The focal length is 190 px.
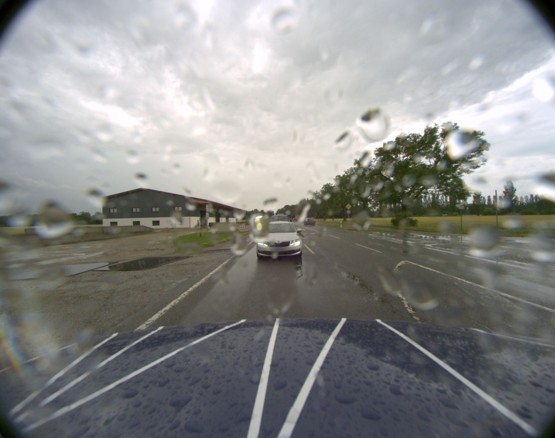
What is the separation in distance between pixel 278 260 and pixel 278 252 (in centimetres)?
63

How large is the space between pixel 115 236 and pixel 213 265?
30.0 m

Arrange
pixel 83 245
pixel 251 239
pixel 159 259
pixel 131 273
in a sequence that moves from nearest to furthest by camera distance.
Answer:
1. pixel 131 273
2. pixel 159 259
3. pixel 251 239
4. pixel 83 245

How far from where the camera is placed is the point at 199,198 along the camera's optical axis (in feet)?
159

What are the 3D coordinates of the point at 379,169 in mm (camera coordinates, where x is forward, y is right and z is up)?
(26358, 13655, 7030)

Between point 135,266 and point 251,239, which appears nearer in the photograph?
point 135,266

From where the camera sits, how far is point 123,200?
49.8m

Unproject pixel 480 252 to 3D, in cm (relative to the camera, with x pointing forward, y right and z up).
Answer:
(887, 919, -142)

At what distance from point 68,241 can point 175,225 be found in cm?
2522

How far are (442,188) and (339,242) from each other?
18175 mm

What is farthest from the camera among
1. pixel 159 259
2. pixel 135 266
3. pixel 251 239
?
pixel 251 239

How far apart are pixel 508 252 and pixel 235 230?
3354 cm

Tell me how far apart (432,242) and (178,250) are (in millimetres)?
16861

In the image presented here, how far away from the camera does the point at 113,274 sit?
7.46 metres

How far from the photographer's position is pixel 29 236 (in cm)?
3351

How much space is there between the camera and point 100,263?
412 inches

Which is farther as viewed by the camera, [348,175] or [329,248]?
[348,175]

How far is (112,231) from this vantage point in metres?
35.5

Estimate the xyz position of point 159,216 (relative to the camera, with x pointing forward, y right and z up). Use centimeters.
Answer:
(5003, -3046, 126)

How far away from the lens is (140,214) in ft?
163

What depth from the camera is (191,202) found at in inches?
1998

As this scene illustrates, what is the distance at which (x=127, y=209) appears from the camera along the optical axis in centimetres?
4980

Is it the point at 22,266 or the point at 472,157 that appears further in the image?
the point at 472,157
